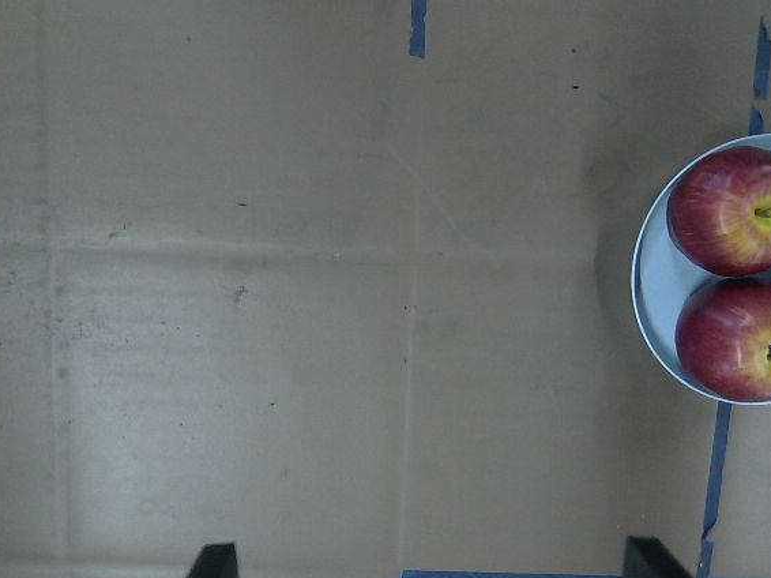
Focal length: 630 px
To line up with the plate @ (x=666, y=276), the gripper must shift right.
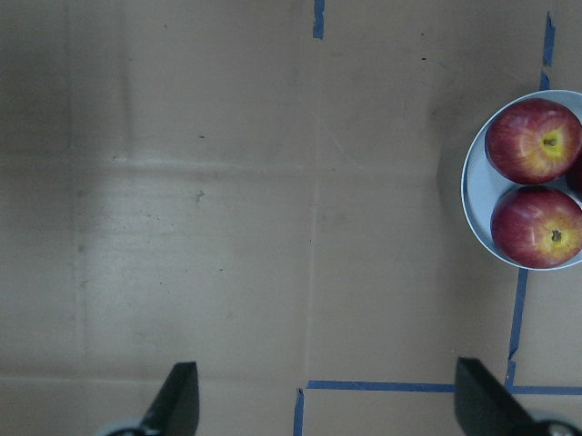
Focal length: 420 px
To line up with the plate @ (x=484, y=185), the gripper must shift right.
